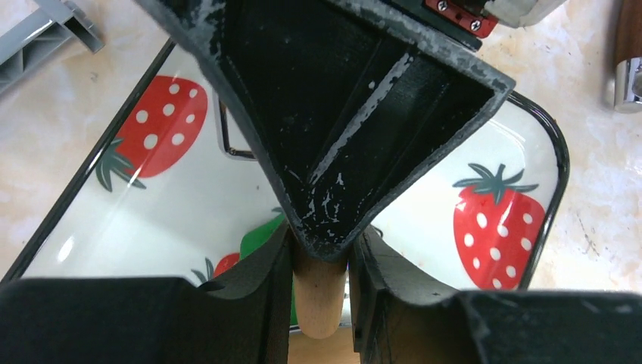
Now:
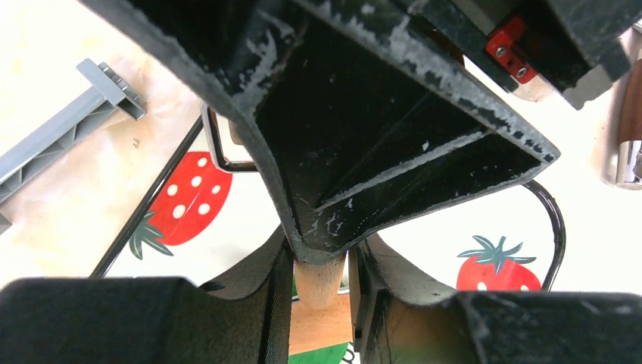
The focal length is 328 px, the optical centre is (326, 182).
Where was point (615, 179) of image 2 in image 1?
[613, 104]
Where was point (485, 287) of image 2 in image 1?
[485, 218]
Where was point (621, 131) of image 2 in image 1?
[617, 53]
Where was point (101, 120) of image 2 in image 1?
[52, 49]
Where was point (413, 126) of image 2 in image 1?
moved
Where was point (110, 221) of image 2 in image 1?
[68, 160]
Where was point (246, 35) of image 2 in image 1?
moved
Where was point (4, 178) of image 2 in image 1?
out of view
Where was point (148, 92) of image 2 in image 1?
[105, 24]
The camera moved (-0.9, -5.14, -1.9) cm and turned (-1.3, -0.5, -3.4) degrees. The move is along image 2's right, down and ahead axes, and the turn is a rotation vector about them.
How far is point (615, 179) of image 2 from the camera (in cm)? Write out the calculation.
Same point in image 1: (613, 104)
Lens distortion: small
Corrected for the turn = (613, 104) rotated by (1.3, 0.5, 3.4) degrees = (624, 113)
Parallax in y = 113 - 179 = -66 px
Pixels from centre = 113 - 182 = -69 px
Depth = (focal length · move down - pixels from centre · move ahead) / parallax = (328 · (-5.14) - (-69) · (-1.9)) / (-66) = (-1685.92 - 131.1) / (-66) = -1817.02 / (-66) = 27.5 cm
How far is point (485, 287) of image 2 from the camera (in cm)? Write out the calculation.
Same point in image 1: (485, 218)
Lens distortion: small
Corrected for the turn = (485, 218) rotated by (1.3, 0.5, 3.4) degrees = (486, 220)
Parallax in y = 220 - 287 = -67 px
Pixels from centre = 220 - 182 = 38 px
Depth = (focal length · move down - pixels from centre · move ahead) / parallax = (328 · (-5.14) - 38 · (-1.9)) / (-67) = (-1685.92 - (-72.2)) / (-67) = -1613.72 / (-67) = 24.1 cm
